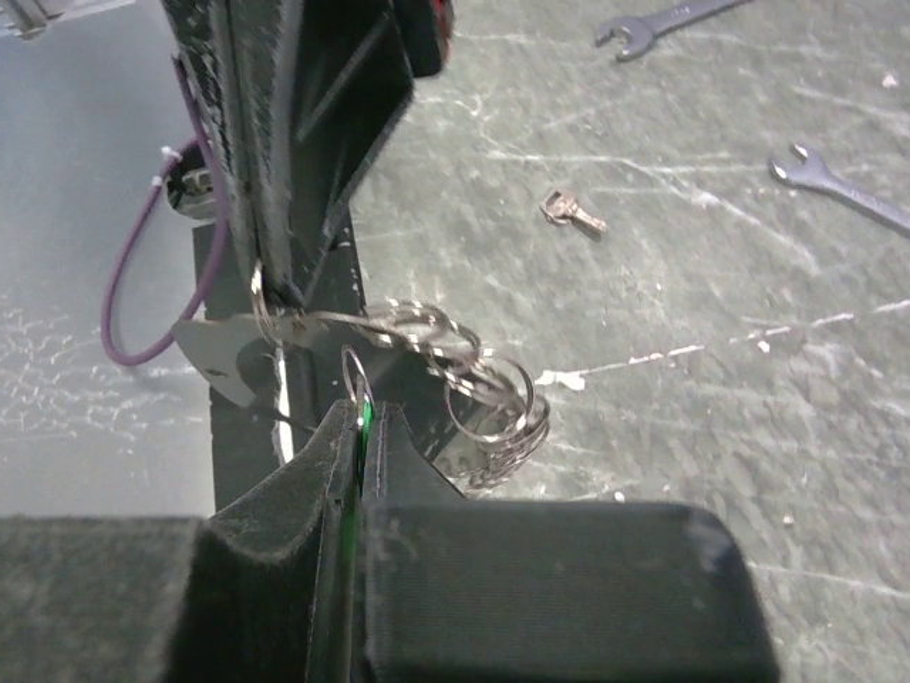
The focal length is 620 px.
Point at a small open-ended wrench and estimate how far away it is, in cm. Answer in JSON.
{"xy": [808, 174], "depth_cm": 44.9}
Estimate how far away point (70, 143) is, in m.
0.567
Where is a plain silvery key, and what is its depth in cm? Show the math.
Pixel: (562, 209)
Endpoints: (546, 196), (594, 236)
Apparent size = sqrt((594 - 546)^2 + (236 - 196)^2) = 62 px
Real size: about 4.8 cm
Distance from the camera = focal length * real size / apparent size = 620 * 4.8 / 62 = 48.0 cm
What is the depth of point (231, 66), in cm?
13.3
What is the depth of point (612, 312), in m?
0.428
